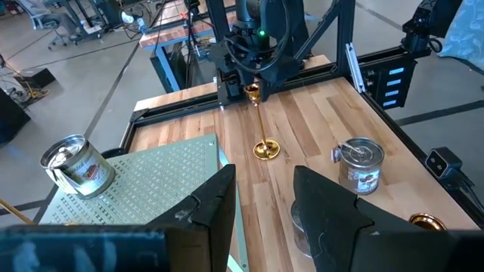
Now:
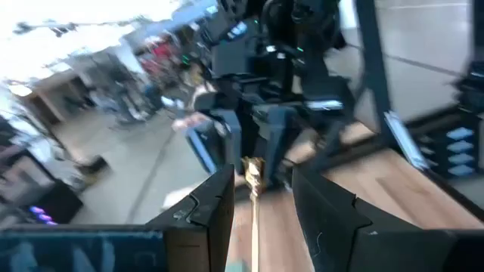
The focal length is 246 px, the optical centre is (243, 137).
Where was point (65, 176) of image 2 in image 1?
[5, 86]
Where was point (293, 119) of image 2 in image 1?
moved
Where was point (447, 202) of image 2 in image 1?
[373, 116]
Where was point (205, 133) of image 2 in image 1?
[172, 54]
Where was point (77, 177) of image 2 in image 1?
[19, 89]
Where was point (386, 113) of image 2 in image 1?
[347, 45]
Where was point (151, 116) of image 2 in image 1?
[107, 34]
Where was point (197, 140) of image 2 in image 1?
[163, 60]
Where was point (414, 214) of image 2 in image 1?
[348, 123]
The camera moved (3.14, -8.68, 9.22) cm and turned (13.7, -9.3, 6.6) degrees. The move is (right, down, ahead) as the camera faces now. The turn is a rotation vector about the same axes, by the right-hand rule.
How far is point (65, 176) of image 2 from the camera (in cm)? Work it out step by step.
In image 1: (5, 86)
Lens distortion: small
Corrected for the turn = (5, 86) rotated by (-13.7, 9.3, -6.6) degrees = (73, 170)
Shift in x = 73 - 65 = 8 px, too small to triangulate
Depth ≈ 367.4 cm
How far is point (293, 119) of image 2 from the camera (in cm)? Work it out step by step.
In image 1: it moved, so can't triangulate
Depth ≈ 25.5 cm
